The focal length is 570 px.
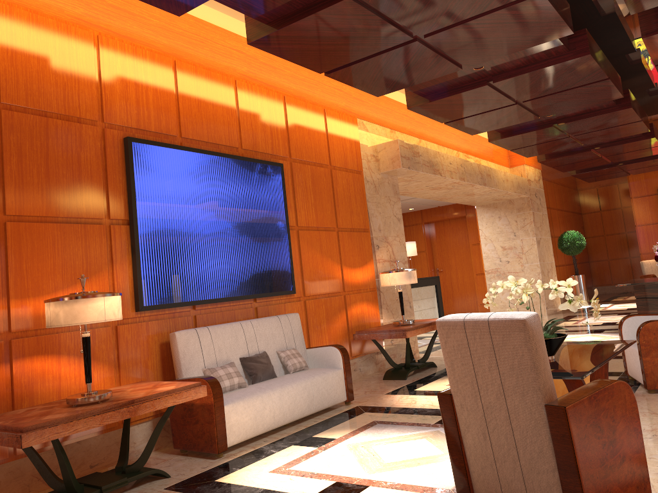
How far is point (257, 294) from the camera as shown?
5.70m

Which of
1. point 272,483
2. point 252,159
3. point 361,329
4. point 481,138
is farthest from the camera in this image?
point 481,138

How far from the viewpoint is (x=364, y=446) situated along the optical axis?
13.5 feet

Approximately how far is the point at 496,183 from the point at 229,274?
743cm

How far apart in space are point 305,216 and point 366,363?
2118 millimetres

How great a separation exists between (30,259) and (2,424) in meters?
1.25

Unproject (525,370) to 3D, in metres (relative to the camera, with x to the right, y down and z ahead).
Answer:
(0.85, 0.64, 2.48)

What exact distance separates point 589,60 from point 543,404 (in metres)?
4.87

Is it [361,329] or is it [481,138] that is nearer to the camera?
[361,329]

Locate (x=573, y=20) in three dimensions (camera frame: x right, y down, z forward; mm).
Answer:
(3081, -2567, 7174)

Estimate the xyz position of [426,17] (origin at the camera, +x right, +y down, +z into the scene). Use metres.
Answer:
(0.81, -1.70, 4.71)

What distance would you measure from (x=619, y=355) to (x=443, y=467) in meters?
4.22

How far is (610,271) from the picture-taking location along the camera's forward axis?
1837 centimetres

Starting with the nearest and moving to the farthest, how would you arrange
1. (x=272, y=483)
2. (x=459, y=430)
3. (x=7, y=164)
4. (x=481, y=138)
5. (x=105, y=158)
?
(x=459, y=430), (x=272, y=483), (x=7, y=164), (x=105, y=158), (x=481, y=138)

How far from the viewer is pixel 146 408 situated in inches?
140

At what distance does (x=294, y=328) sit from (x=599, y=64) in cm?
444

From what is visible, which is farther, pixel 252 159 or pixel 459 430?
pixel 252 159

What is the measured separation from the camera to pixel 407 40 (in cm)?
511

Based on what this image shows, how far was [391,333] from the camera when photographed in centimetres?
649

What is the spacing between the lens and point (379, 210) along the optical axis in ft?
26.7

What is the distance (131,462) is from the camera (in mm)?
4343

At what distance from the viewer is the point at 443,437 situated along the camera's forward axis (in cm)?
412

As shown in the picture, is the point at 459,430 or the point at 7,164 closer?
the point at 459,430
